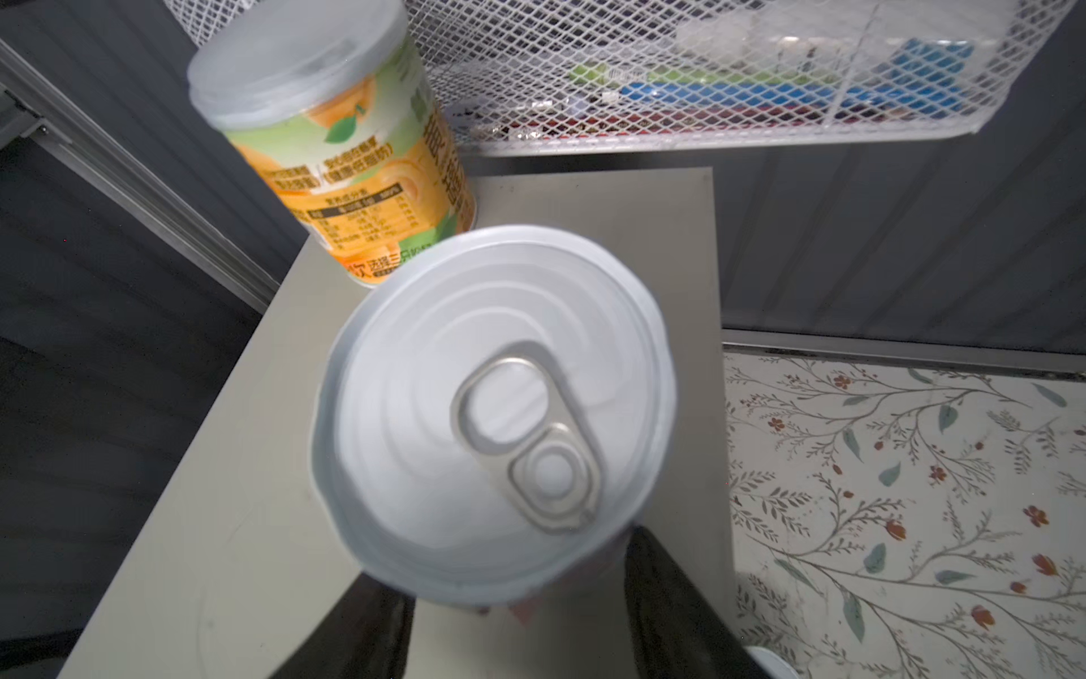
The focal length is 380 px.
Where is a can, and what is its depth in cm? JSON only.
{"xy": [307, 81], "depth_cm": 11.3}
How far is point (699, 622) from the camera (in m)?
0.064
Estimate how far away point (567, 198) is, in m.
0.186
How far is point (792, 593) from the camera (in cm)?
36.6
